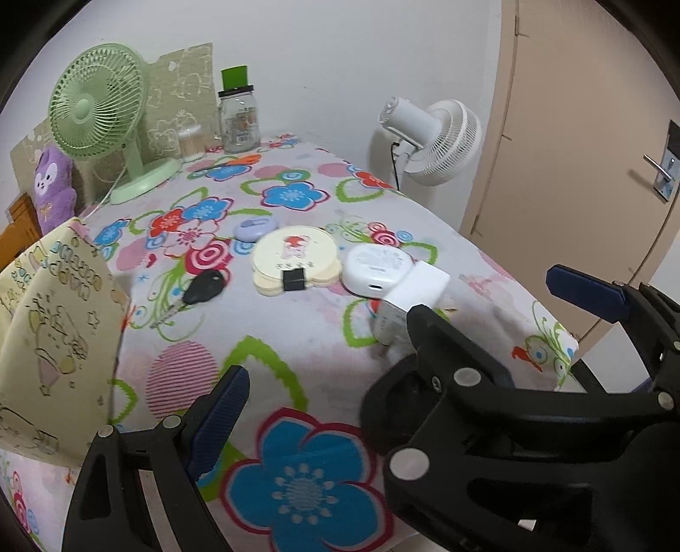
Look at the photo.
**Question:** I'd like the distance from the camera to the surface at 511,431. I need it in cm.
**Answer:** 4.2

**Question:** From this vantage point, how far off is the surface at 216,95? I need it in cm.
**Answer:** 42.5

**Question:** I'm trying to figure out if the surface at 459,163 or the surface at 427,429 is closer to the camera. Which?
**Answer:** surface at 427,429

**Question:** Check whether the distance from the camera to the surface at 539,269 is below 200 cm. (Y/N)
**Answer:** Y.

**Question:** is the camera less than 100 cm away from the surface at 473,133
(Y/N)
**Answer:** Y.

